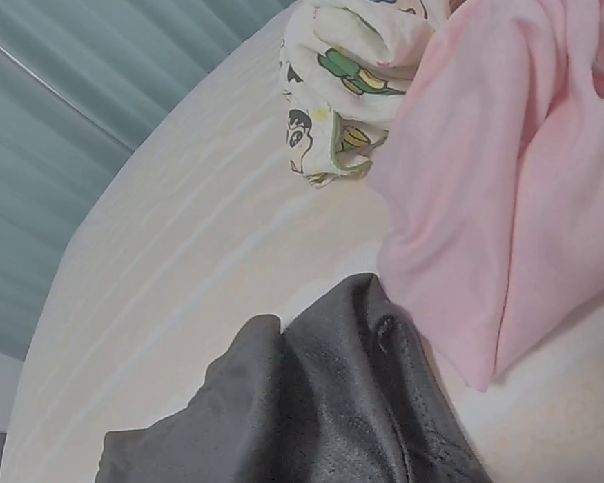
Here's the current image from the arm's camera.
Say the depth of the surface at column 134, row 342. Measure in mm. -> 292 millimetres.
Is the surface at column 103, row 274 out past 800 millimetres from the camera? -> No.
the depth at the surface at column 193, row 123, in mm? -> 656 millimetres.
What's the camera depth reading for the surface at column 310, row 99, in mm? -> 210 millimetres.
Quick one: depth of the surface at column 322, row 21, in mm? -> 162 millimetres.
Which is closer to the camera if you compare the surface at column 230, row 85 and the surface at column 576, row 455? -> The surface at column 576, row 455.
